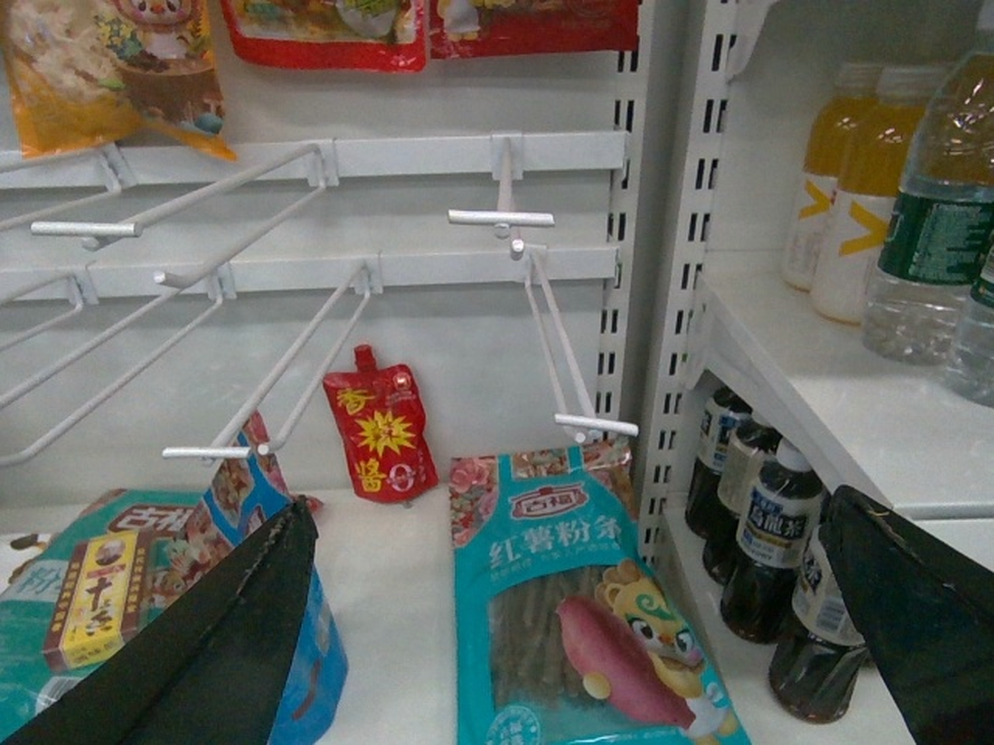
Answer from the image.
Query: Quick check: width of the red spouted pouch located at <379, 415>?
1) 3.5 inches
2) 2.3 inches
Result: 1
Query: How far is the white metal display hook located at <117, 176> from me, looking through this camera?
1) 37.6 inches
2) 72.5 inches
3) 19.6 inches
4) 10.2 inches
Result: 3
